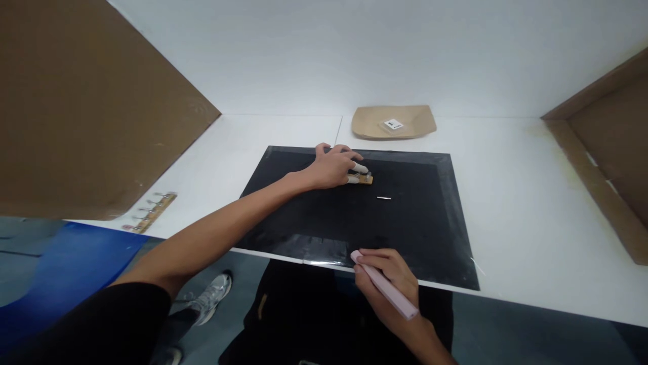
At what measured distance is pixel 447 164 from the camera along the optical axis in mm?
345

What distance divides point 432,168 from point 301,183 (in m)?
0.289

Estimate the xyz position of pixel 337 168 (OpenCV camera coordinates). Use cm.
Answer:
(1.6, -2.8, 25.8)

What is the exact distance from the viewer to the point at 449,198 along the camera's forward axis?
1.008 ft

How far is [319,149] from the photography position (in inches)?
11.63

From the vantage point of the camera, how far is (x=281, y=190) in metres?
0.230

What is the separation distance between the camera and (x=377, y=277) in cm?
20.7

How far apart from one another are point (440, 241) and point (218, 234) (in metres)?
0.337

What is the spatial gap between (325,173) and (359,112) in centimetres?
28.8

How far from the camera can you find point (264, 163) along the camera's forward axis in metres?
0.404

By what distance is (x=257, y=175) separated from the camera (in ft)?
1.273

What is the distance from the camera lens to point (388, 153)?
0.380m

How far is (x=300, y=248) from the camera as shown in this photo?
289 mm

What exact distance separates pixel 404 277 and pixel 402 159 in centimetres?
29.1

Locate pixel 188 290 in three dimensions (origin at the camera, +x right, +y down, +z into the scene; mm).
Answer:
(-707, 731, 809)

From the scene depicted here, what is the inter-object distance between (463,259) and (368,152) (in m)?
0.310

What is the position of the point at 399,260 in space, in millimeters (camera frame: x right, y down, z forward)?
(98, 143, 219)
